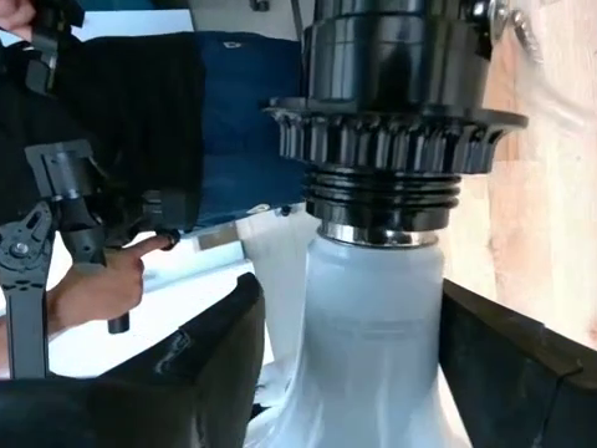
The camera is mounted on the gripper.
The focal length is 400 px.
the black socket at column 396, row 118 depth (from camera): 74 mm
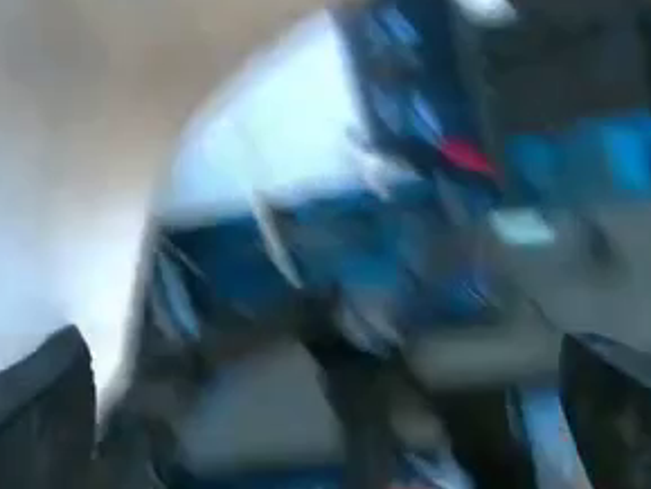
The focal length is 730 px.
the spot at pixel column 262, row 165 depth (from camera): 2519 mm
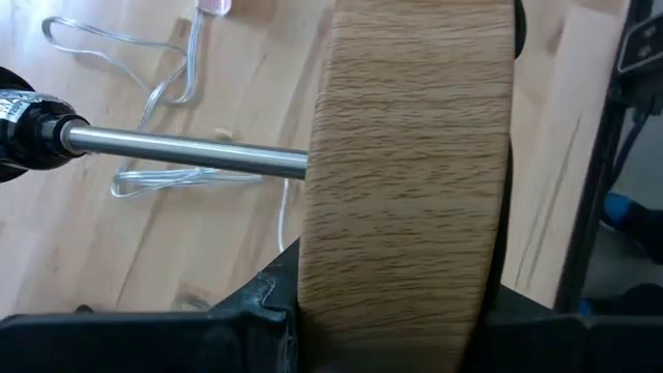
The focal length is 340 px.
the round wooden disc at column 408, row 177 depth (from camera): 65 mm
